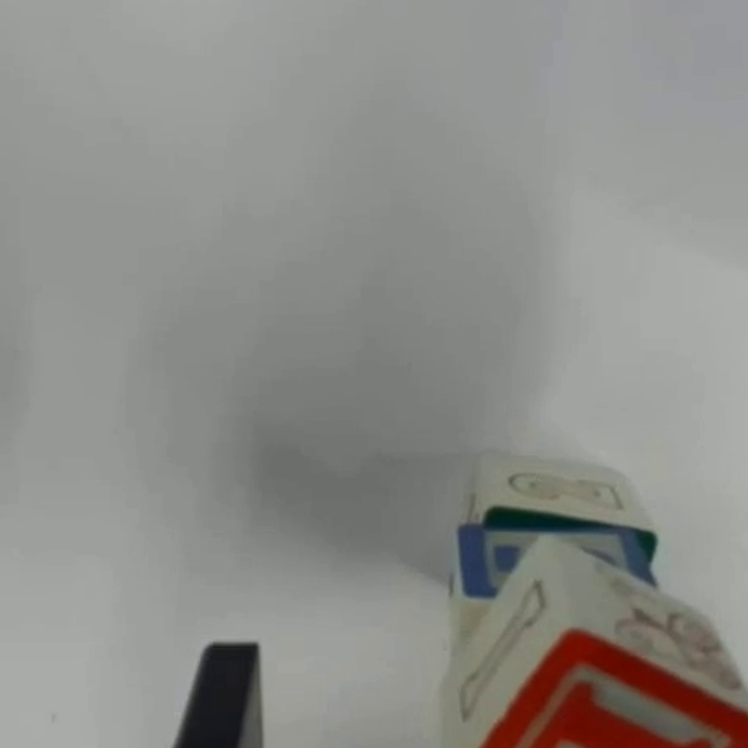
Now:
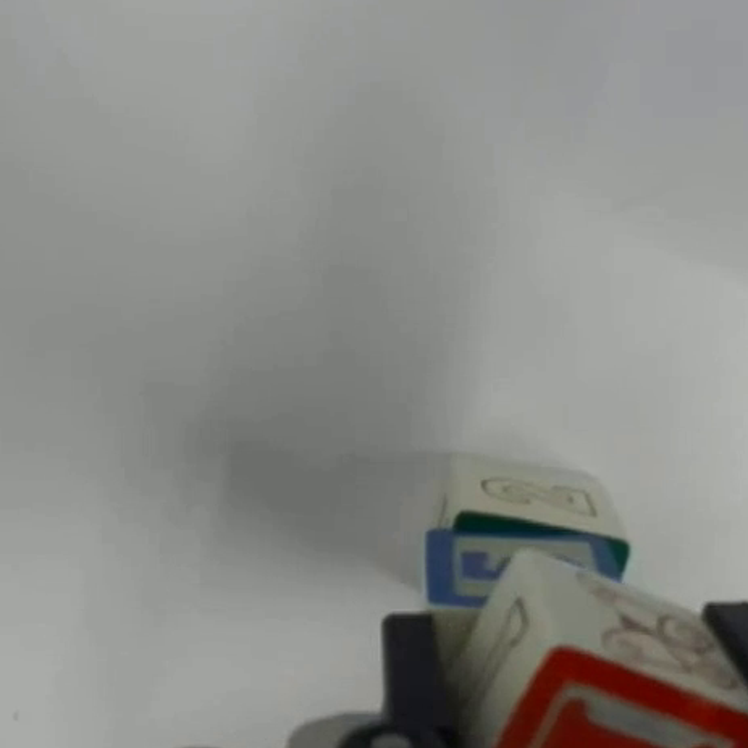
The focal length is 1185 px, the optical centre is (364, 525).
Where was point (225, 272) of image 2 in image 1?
[256, 279]
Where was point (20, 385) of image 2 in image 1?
[56, 393]
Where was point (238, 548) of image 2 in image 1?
[271, 549]
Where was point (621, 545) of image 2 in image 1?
[648, 536]
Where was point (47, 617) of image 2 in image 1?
[85, 620]
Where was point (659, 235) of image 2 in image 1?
[680, 234]
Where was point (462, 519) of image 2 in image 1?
[492, 514]
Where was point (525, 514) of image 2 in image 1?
[553, 508]
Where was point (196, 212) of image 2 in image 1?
[227, 221]
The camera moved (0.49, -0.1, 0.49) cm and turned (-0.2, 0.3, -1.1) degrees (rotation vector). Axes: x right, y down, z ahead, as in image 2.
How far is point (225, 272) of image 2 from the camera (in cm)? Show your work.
In image 1: (256, 279)
Lens distortion: small
With the camera's turn undone = (256, 279) rotated by (0.2, -0.3, 1.1) degrees = (254, 272)
Disparity in x = 254 - 225 = 29 px
Pixels from centre = 254 - 364 = -110 px
Depth = (focal length · move right - pixels from centre · move ahead) / disparity = (1185 · 0.49 - (-110) · 0.49) / 29 = (580.65 - (-53.9)) / 29 = 634.55 / 29 = 21.9 cm
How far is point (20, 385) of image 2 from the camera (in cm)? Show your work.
In image 1: (56, 393)
Lens distortion: small
With the camera's turn undone = (56, 393) rotated by (0.2, -0.3, 1.1) degrees = (52, 383)
Disparity in x = 52 - 20 = 32 px
Pixels from centre = 52 - 364 = -312 px
Depth = (focal length · move right - pixels from centre · move ahead) / disparity = (1185 · 0.49 - (-312) · 0.49) / 32 = (580.65 - (-152.88)) / 32 = 733.53 / 32 = 22.9 cm
